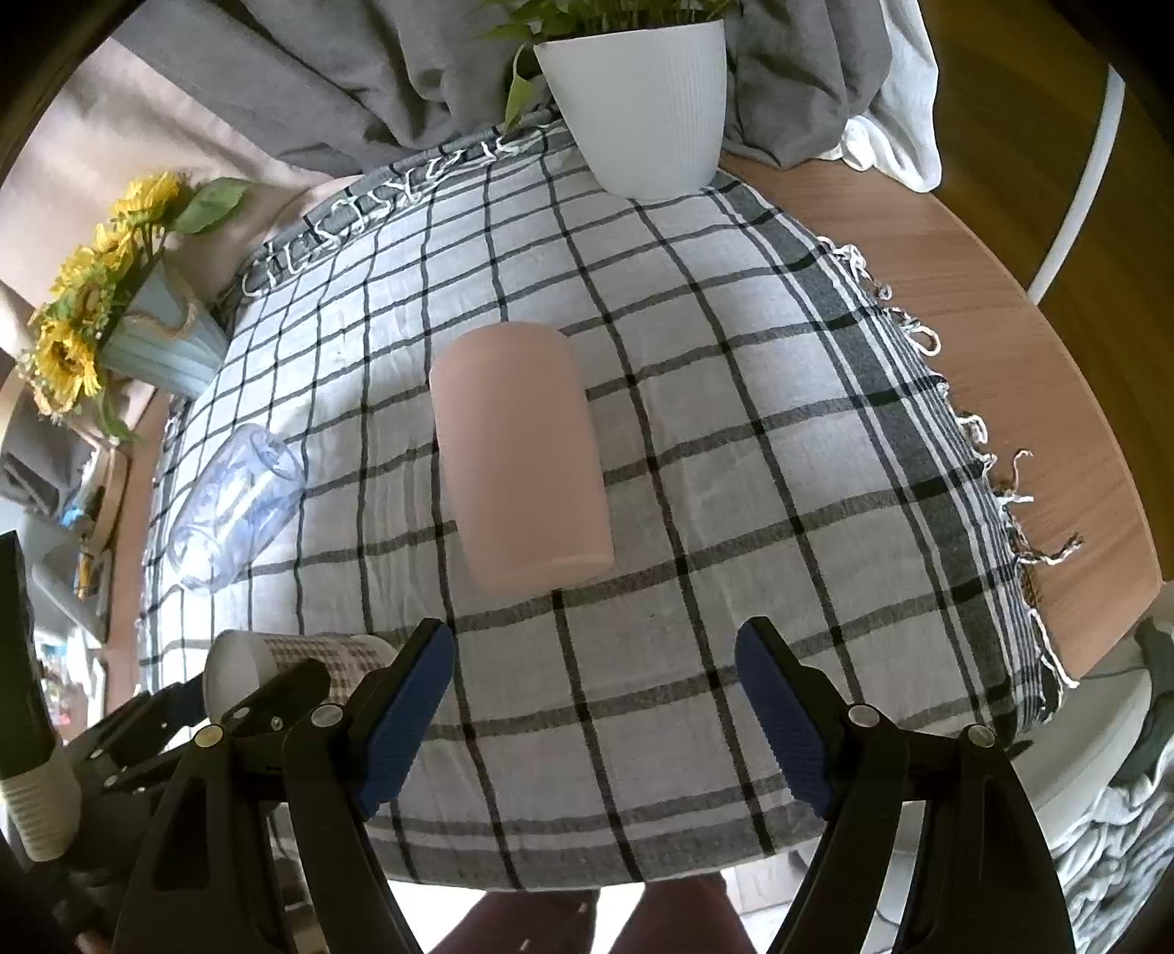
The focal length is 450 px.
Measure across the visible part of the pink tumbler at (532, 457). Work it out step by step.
Actual size ≈ 6.8 cm
Edge pixels: (442, 474), (597, 445)
Size in pixels = sqrt((597 - 442)^2 + (474 - 445)^2) = 158 px
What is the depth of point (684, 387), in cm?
23.1
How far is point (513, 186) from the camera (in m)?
0.340
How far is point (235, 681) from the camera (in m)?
0.123
